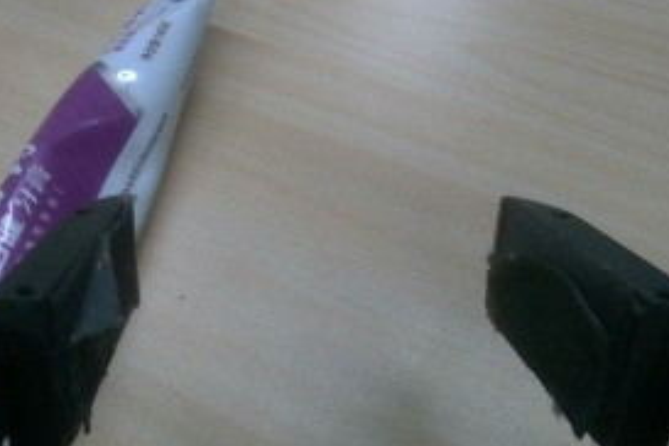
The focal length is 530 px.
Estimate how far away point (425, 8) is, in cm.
21.2
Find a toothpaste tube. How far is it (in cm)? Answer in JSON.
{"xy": [94, 155], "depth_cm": 14.3}
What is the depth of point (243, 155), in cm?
17.2
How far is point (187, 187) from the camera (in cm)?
16.6
